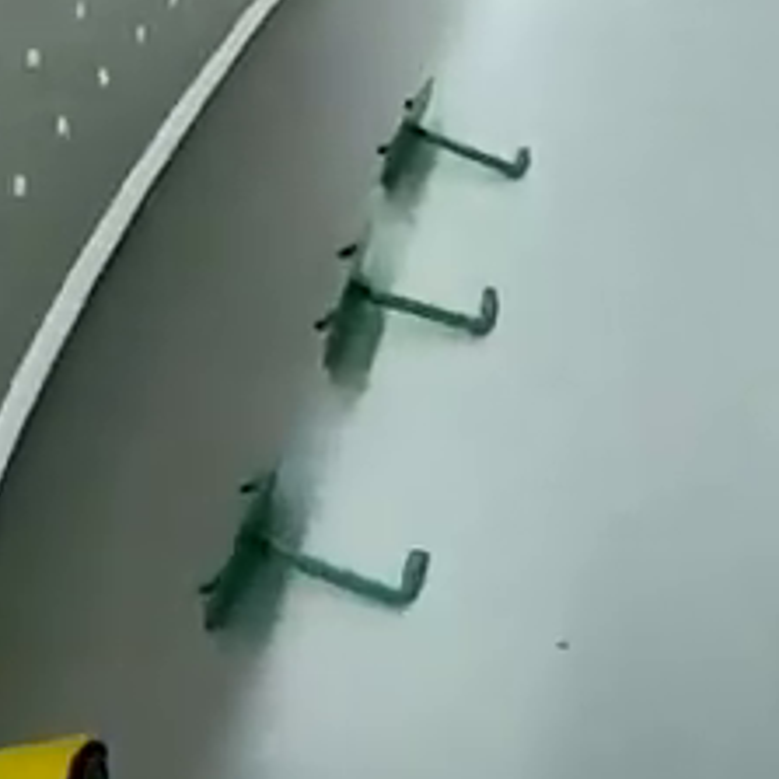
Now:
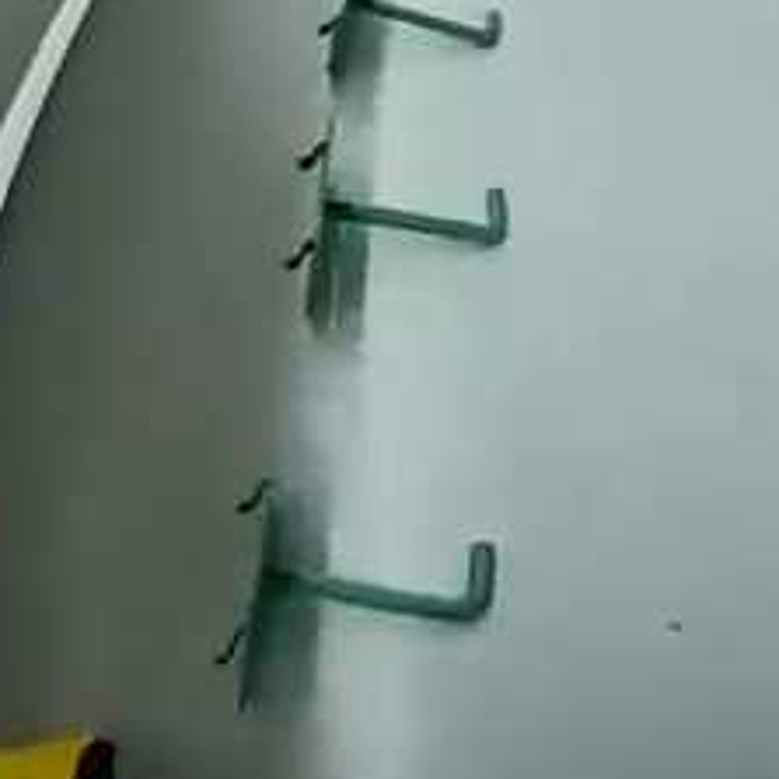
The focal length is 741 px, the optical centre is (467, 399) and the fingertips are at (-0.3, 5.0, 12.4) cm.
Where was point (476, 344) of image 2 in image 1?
[452, 405]
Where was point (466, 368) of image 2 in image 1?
[439, 422]
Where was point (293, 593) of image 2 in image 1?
[269, 558]
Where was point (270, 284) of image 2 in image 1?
[301, 337]
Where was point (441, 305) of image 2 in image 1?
[433, 375]
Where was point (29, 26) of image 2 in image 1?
[143, 121]
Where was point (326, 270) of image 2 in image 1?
[344, 337]
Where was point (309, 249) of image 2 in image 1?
[333, 317]
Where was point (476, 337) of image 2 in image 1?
[453, 400]
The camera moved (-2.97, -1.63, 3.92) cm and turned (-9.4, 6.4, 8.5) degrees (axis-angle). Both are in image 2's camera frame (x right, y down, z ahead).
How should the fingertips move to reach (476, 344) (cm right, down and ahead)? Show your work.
Match in image 1: (452, 405)
Lens distortion: small
With the camera's turn undone = (452, 405) rotated by (9.4, -6.4, -8.5) degrees = (360, 291)
Disparity in x = 360 - 476 = -116 px
Pixels from centre = 360 - 467 = -107 px
Depth = (focal length · move right - pixels from centre · move ahead) / disparity = (741 · (-2.97) - (-107) · 3.92) / (-116) = (-2200.77 - (-419.44)) / (-116) = -1781.33 / (-116) = 15.4 cm
Right of the camera = (x - centre x) · depth / focal length = (476 - 467) · 15.4 / 741 = 0.2 cm
Down from the camera = (y - centre y) · depth / focal length = (344 - 399) · 15.4 / 741 = -1.1 cm
From the fingertips = (right, down, depth) - fingertips = (0.2, -1.1, 15.4) - (-0.3, 5.0, 12.4) = (0.5, -6.1, 3.0) cm
Between the fingers? no
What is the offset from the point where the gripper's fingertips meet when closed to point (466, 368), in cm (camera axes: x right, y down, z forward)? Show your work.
Match in image 1: (439, 422)
Lens distortion: small
With the camera's turn undone = (439, 422) rotated by (9.4, -6.4, -8.5) degrees = (350, 310)
Disparity in x = 350 - 466 = -116 px
Pixels from centre = 350 - 467 = -117 px
Depth = (focal length · move right - pixels from centre · move ahead) / disparity = (741 · (-2.97) - (-117) · 3.92) / (-116) = (-2200.77 - (-458.64)) / (-116) = -1742.13 / (-116) = 15.0 cm
Right of the camera = (x - centre x) · depth / focal length = (466 - 467) · 15.0 / 741 = 0.0 cm
Down from the camera = (y - centre y) · depth / focal length = (368 - 399) · 15.0 / 741 = -0.6 cm
From the fingertips = (right, down, depth) - fingertips = (0.0, -0.6, 15.0) - (-0.3, 5.0, 12.4) = (0.3, -5.6, 2.6) cm
Between the fingers? no
